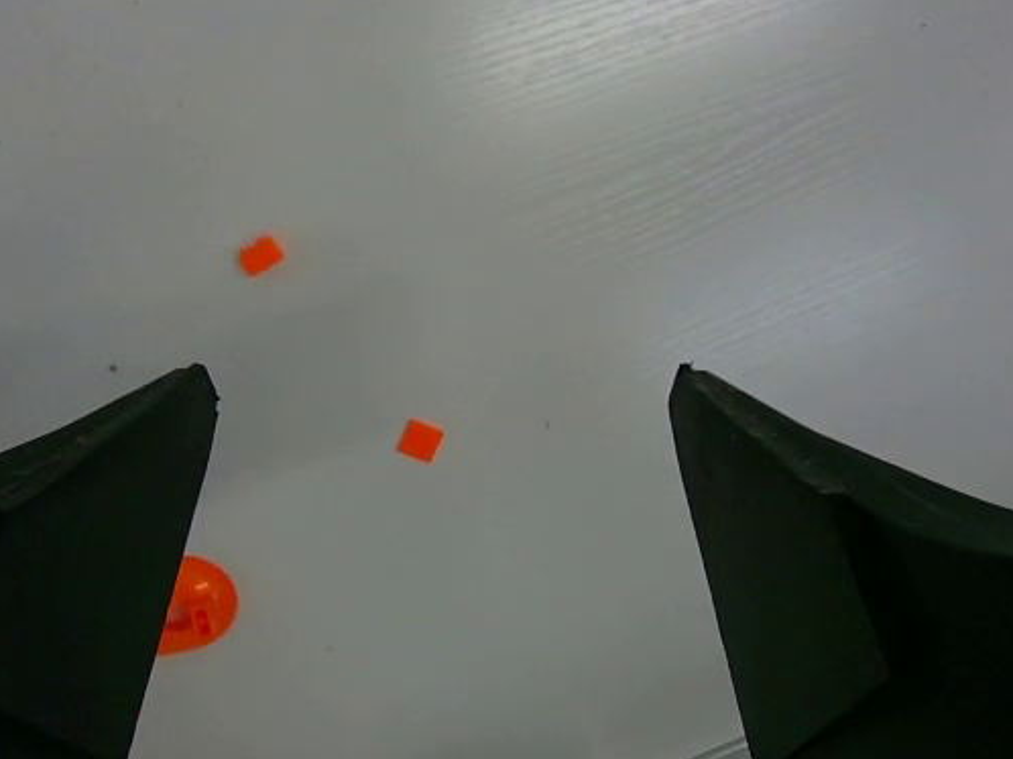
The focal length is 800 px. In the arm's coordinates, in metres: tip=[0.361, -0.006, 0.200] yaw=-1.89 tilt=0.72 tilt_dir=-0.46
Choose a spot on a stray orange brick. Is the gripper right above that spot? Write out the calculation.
Stray orange brick: pixel (420, 440)
Where the gripper would land: (405, 261)
Offset right in the image ≈ 0.004 m
Offset up in the image ≈ -0.081 m
Image right, in the arm's axes = (cos(yaw), sin(yaw)) = (cos(-1.89), sin(-1.89)) = (-0.314, -0.949)
Image up, in the arm's axes = (-sin(yaw), cos(yaw)) = (0.949, -0.314)
Move = offset right · image right + offset up · image up = 0.004 · (-0.314, -0.949) + (-0.081) · (0.949, -0.314) = (-0.078, 0.022) m
New position = tip + move = (0.361, -0.006) + (-0.078, 0.022) = (0.283, 0.016) m
Length of the move = √((-0.078)² + 0.022²) = 0.081 m
Lined up (within 0.02 m)? 0.081 ≥ 0.02, so no
